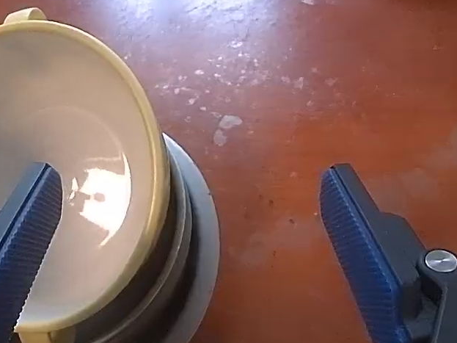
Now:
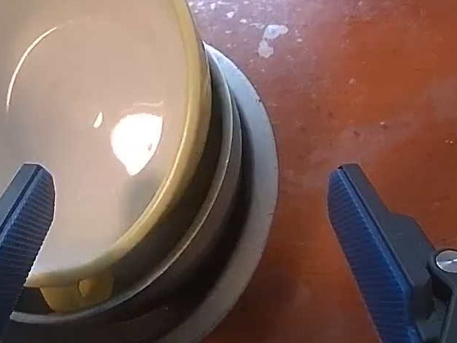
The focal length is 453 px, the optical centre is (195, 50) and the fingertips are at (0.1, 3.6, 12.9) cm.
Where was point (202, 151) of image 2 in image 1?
[162, 226]
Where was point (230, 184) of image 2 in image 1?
[182, 258]
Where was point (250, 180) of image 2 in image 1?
[196, 257]
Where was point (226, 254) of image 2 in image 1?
[173, 317]
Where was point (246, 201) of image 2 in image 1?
[192, 275]
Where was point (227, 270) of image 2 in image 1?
[172, 330]
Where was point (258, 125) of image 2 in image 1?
[205, 211]
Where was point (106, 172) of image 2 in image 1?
[77, 240]
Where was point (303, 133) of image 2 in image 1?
[245, 218]
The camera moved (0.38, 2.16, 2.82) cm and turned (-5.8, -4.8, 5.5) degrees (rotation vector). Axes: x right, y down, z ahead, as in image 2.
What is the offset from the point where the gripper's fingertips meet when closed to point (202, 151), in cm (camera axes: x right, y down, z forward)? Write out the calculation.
In image 1: (162, 226)
Lens distortion: too large to triangulate
Depth by eye ≈ 12.1 cm
Right of the camera = (x − centre x) × depth / focal length = (202 − 195) × 12.1 / 453 = 0.2 cm
Down from the camera = (y − centre y) × depth / focal length = (151 − 50) × 12.1 / 453 = 2.7 cm
From the fingertips = (right, down, depth) − fingertips = (0.2, 2.7, 12.1) − (0.1, 3.6, 12.9) = (0.1, -0.9, -0.8) cm
Between the fingers? maybe
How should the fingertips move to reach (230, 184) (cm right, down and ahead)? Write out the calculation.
In image 1: (182, 258)
Lens distortion: too large to triangulate
Depth by eye ≈ 12.4 cm
Right of the camera = (x − centre x) × depth / focal length = (230 − 195) × 12.4 / 453 = 1.0 cm
Down from the camera = (y − centre y) × depth / focal length = (184 − 50) × 12.4 / 453 = 3.7 cm
From the fingertips = (right, down, depth) − fingertips = (1.0, 3.7, 12.4) − (0.1, 3.6, 12.9) = (0.9, 0.1, -0.5) cm
Between the fingers? yes
